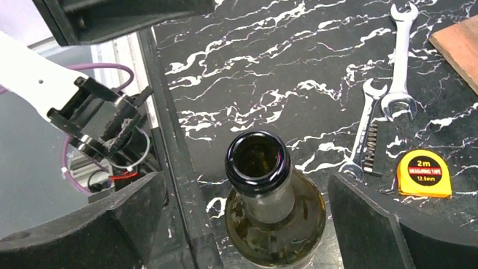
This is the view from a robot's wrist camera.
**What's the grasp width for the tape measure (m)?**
0.059 m

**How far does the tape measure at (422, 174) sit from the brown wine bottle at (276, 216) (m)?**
0.285 m

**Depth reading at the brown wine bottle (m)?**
0.177 m

